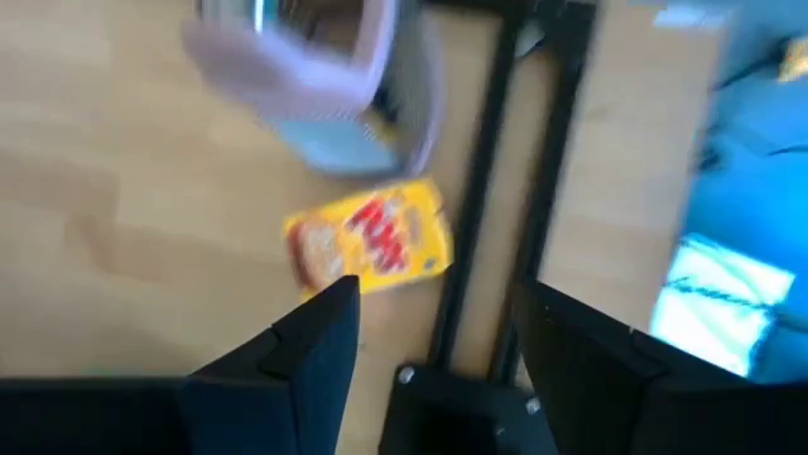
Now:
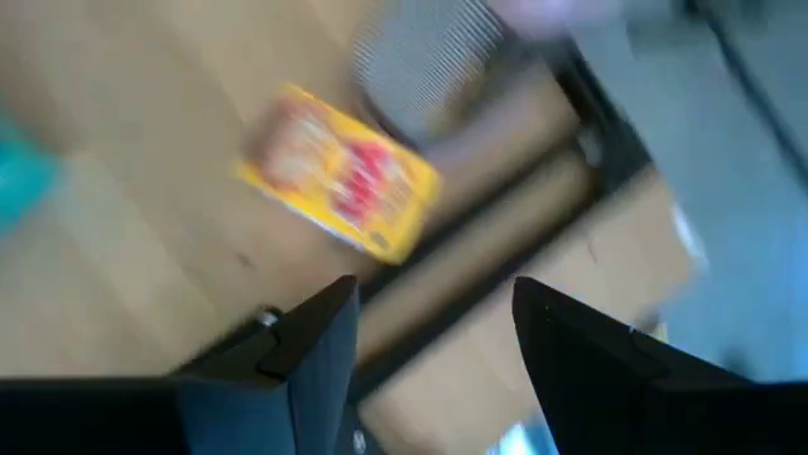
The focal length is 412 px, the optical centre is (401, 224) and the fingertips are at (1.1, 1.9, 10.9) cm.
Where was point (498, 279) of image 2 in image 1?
[541, 211]
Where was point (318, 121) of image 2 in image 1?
[319, 226]
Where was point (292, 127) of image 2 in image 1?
[307, 246]
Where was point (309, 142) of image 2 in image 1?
[326, 243]
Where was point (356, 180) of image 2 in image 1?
[376, 238]
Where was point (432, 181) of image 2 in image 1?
[428, 188]
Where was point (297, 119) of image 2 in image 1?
[305, 237]
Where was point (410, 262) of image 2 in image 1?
[465, 256]
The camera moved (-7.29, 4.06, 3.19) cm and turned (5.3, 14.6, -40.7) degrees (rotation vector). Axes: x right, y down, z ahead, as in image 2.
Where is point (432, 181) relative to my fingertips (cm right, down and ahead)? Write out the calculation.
Match in image 1: (428, 188)
Lens distortion: small
Without the rotation = (428, 188) rotated by (-5.3, -14.6, 40.7) degrees = (335, 213)
Disparity in x = 335 - 432 = -97 px
Pixels from centre = 335 - 401 = -66 px
Depth = (focal length * move right - pixels from centre * move ahead) / disparity = (412 * (-7.29) - (-66) * 3.19) / (-97) = (-3003.48 - (-210.54)) / (-97) = -2792.94 / (-97) = 28.8 cm
Right of the camera = (x - centre x) * depth / focal length = (432 - 401) * 28.8 / 412 = 2.2 cm
Down from the camera = (y - centre y) * depth / focal length = (181 - 224) * 28.8 / 412 = -3.0 cm
From the fingertips = (right, down, depth) - fingertips = (2.2, -3.0, 28.8) - (1.1, 1.9, 10.9) = (1.1, -4.9, 17.9) cm
Between the fingers? no
